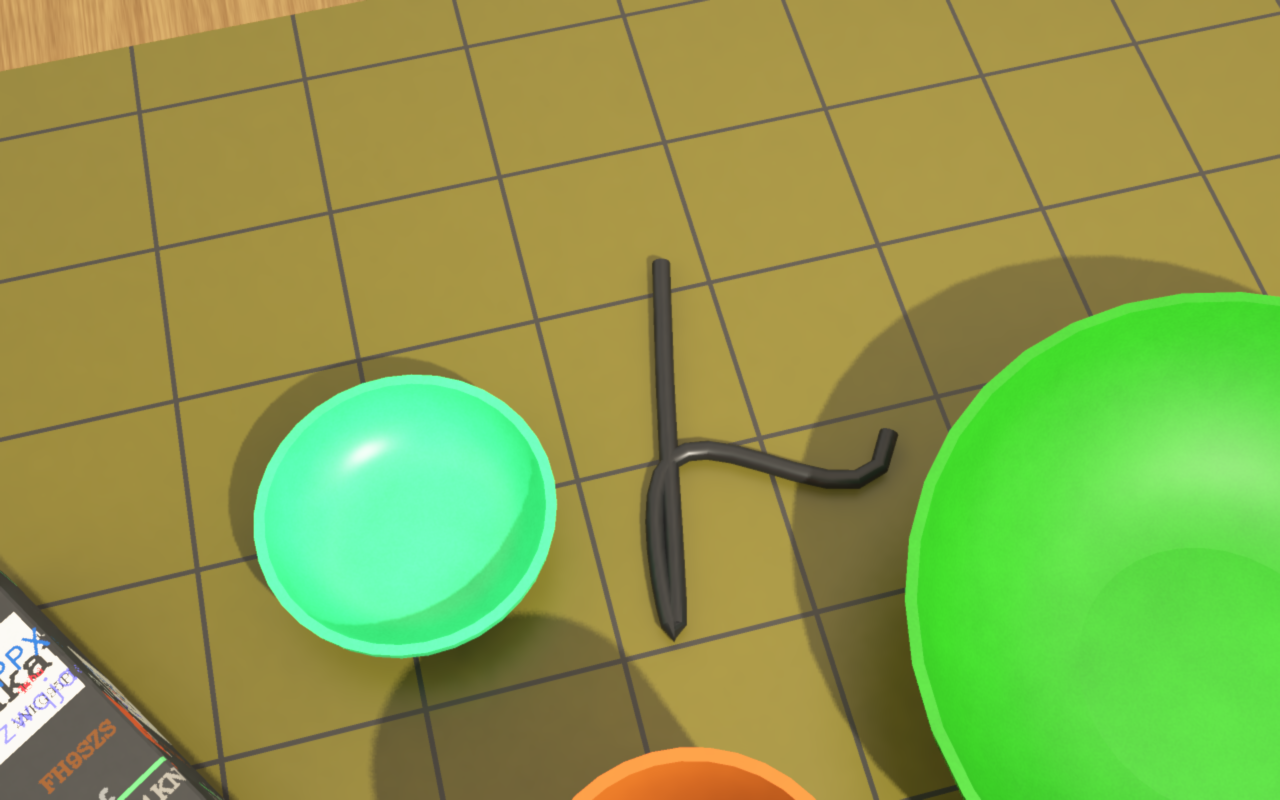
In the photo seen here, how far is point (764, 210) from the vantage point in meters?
0.488

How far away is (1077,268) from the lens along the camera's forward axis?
18.82 inches

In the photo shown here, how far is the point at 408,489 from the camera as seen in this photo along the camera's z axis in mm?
439

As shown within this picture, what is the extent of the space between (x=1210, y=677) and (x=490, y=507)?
213mm

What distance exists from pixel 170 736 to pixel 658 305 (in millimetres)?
195

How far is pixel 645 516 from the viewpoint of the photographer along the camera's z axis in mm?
435

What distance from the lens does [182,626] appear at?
1.391ft

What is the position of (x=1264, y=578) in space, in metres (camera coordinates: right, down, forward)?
(0.183, 0.052, 0.426)

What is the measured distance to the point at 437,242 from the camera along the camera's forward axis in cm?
48.3

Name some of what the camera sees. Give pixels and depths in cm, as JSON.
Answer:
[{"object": "bowl", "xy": [405, 516], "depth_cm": 43.5}]

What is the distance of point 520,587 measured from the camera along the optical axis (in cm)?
40.4

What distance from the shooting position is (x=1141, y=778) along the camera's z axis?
400 mm

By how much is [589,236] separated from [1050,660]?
198mm

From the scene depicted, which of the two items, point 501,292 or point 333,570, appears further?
point 501,292

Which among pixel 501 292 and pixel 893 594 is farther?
pixel 501 292

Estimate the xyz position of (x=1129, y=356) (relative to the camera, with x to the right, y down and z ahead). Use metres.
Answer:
(0.142, -0.013, 0.420)

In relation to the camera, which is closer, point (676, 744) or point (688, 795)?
point (688, 795)
